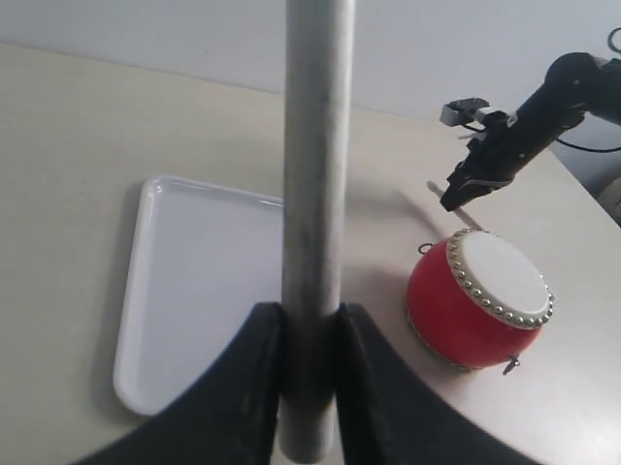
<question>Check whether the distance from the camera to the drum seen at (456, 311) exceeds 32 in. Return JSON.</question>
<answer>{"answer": false}</answer>
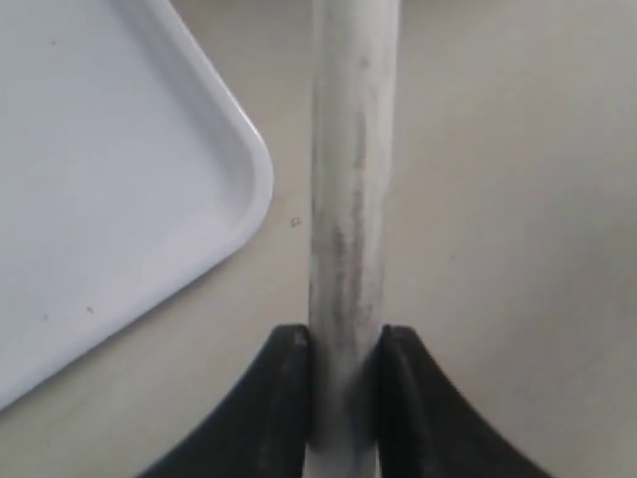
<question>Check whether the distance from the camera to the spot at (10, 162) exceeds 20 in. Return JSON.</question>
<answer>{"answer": false}</answer>
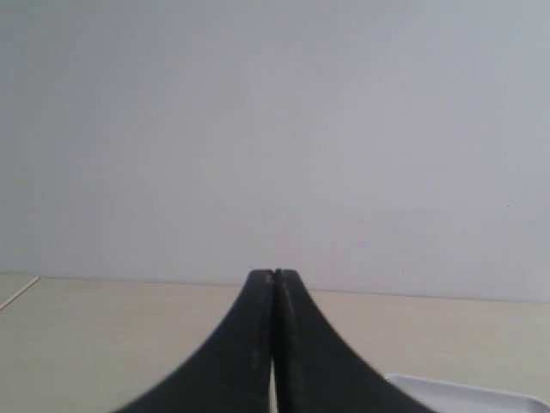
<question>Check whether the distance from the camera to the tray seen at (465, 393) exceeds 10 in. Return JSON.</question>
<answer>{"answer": true}</answer>
